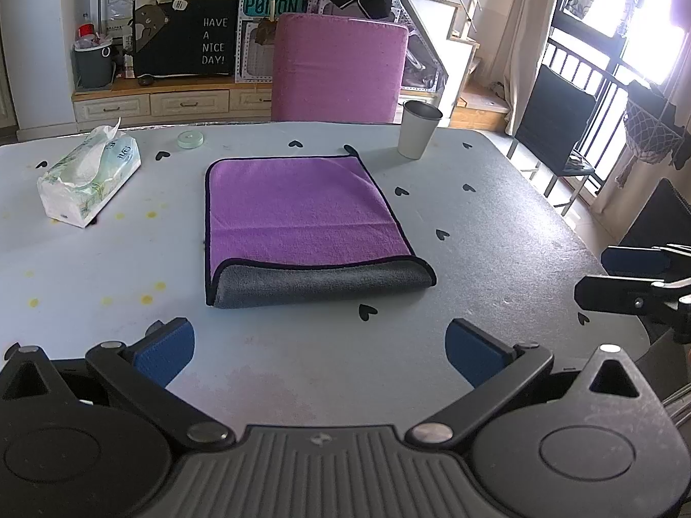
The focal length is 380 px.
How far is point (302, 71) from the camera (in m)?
1.917
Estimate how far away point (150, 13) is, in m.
1.751
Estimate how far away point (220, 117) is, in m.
2.242
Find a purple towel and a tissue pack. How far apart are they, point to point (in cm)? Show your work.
Purple towel: pixel (293, 227), depth ≈ 56.0 cm
Tissue pack: pixel (81, 184), depth ≈ 46.9 cm
Gap in the image plane ≈ 31.2 cm
Depth gap = 56.0 - 46.9 = 9.1 cm
Distance = √(gap in the image plane² + depth gap²) = √(31.2² + 9.1²) = 32.5 cm
